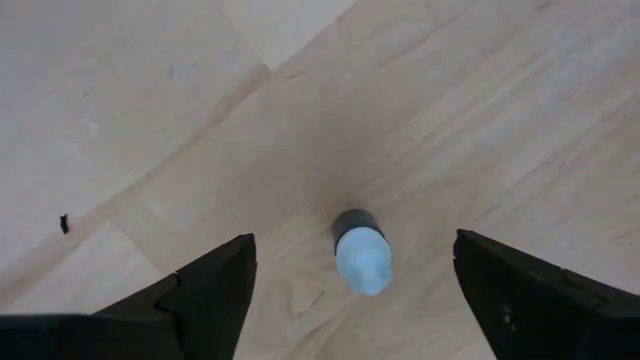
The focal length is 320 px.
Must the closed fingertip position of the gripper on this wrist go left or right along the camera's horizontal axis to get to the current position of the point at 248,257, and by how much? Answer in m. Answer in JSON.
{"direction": "left", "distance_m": 0.032}

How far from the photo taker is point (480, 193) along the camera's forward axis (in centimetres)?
13.6

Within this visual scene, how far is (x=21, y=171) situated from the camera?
134 millimetres

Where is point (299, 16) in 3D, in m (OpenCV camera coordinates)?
(-0.009, -0.065, 0.126)

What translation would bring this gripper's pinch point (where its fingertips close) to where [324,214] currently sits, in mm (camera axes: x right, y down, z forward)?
(-9, -6, 27)

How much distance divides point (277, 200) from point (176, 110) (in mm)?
55

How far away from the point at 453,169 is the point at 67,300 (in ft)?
0.58

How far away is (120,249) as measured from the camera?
0.14m

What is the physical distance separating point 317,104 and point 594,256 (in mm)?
136

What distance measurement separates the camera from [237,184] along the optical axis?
135 millimetres

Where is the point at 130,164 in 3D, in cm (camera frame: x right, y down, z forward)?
(-8.0, -0.8, 13.4)

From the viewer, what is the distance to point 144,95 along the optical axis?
0.13 meters

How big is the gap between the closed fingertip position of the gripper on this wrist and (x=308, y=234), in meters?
0.03

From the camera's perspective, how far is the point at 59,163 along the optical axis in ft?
0.44

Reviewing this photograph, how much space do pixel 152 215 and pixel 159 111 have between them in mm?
44

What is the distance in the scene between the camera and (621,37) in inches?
5.00

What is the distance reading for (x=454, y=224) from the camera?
0.452 feet

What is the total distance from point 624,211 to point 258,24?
171 mm

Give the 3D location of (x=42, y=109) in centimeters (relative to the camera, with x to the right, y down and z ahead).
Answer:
(-11.4, -3.0, 13.0)

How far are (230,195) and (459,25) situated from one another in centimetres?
11.5

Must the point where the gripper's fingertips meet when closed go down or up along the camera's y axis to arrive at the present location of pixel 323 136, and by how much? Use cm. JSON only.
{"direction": "up", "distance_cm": 3.8}

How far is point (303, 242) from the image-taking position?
13.9cm
